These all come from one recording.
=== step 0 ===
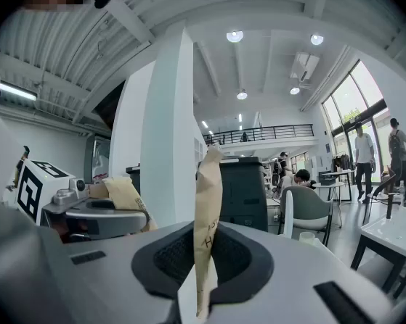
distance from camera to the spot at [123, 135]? 1078 mm
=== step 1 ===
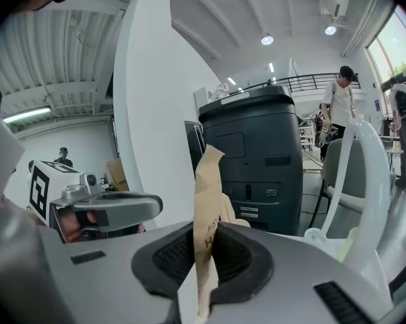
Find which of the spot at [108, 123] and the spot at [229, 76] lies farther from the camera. the spot at [229, 76]
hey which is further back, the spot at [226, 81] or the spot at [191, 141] the spot at [226, 81]
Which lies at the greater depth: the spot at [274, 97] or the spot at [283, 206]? the spot at [283, 206]
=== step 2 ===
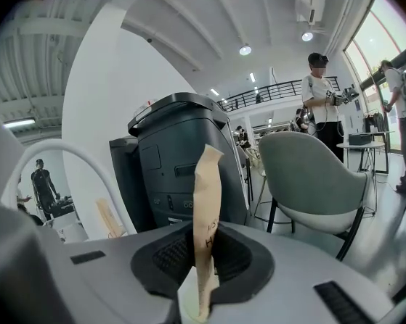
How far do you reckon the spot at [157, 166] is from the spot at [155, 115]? 262 mm
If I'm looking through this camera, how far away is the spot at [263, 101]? 4204 mm
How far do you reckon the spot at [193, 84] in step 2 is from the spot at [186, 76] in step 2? 525 mm
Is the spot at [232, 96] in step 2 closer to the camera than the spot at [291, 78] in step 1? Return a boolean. false
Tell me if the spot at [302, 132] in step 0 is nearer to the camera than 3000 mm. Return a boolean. false
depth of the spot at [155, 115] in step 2 508 mm
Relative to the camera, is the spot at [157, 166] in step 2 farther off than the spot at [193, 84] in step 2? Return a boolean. false
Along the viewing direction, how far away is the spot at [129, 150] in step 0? 1123 mm
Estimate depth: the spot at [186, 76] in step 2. 4456 mm
